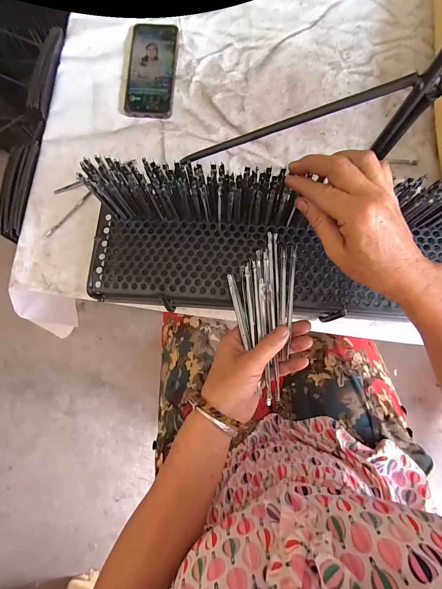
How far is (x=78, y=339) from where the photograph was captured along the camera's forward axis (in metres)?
0.978

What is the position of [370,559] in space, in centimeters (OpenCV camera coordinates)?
(11.0, 19.5, 21.0)

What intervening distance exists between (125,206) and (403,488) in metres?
0.508

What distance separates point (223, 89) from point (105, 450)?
1.048 metres

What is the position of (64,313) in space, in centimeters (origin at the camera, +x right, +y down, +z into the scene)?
(-30.3, 3.7, 55.4)

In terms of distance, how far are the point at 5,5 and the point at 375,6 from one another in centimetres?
80.0

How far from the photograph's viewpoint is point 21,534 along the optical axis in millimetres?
942

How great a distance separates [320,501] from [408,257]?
0.753 ft

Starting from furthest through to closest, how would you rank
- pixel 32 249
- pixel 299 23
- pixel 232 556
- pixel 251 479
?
1. pixel 299 23
2. pixel 32 249
3. pixel 251 479
4. pixel 232 556

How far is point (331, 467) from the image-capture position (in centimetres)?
35.7

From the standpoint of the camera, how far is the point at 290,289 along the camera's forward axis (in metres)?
0.325

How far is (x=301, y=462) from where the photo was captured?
35.8cm

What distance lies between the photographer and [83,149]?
0.452 metres

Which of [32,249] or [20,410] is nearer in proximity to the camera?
[32,249]

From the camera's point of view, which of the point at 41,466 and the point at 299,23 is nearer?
the point at 299,23

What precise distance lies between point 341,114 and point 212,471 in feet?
1.741

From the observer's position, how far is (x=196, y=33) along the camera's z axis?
489 mm

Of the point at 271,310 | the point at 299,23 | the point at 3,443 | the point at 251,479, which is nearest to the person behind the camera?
the point at 271,310

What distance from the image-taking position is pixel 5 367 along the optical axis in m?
0.995

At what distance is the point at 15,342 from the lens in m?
1.009

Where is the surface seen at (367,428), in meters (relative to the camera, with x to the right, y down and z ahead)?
(0.207, 0.190, 0.406)

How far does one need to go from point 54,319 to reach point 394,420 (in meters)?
0.597

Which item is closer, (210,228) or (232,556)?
(232,556)
